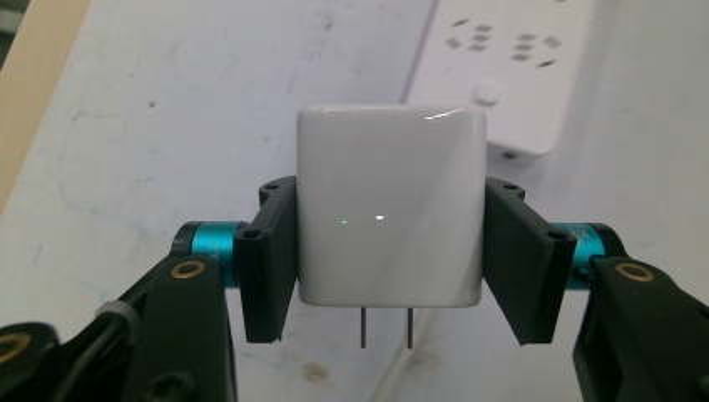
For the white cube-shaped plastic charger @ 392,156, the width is 5 centimeters.
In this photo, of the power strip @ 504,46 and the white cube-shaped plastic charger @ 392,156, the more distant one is the power strip.
